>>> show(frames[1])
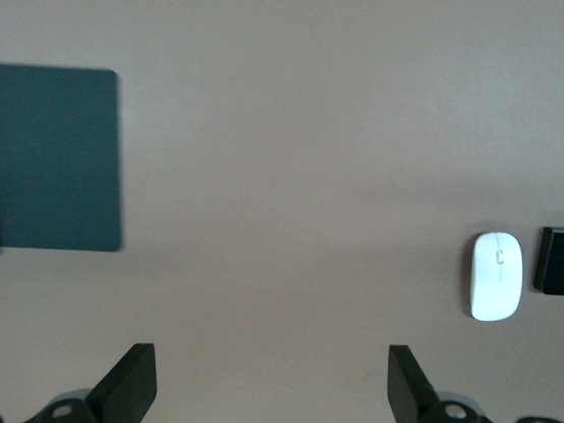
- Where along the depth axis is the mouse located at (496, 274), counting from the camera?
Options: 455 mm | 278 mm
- 455 mm
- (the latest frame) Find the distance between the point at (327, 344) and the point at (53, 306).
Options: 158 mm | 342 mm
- 342 mm
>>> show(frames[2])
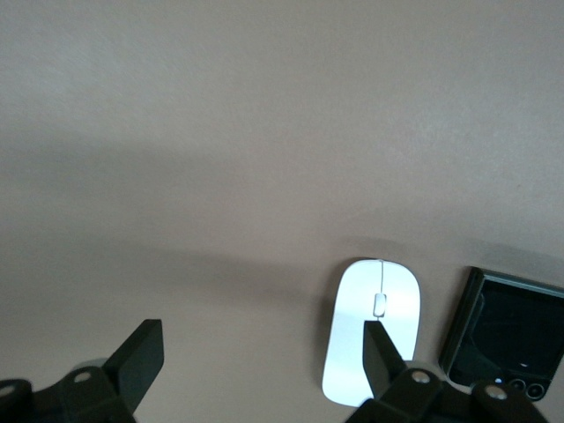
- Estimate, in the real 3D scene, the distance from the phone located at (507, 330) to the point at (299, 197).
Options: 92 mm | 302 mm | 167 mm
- 167 mm
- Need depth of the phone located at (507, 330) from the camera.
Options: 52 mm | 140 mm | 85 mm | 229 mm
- 229 mm
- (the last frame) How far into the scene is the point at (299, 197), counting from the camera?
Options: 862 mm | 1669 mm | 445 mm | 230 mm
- 230 mm
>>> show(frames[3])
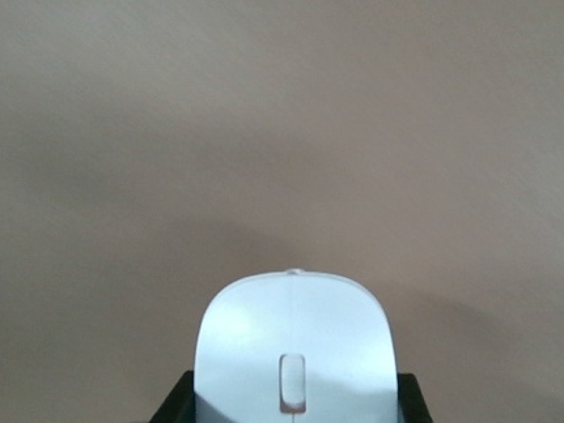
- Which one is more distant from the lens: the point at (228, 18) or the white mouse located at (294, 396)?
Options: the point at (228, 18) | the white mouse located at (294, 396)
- the point at (228, 18)
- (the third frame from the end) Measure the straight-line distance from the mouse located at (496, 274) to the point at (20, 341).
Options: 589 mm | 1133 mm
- 589 mm
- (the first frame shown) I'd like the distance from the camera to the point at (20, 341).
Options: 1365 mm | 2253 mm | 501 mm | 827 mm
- 501 mm
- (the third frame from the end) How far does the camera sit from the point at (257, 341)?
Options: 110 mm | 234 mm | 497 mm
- 497 mm
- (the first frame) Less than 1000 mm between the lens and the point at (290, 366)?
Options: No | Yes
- Yes
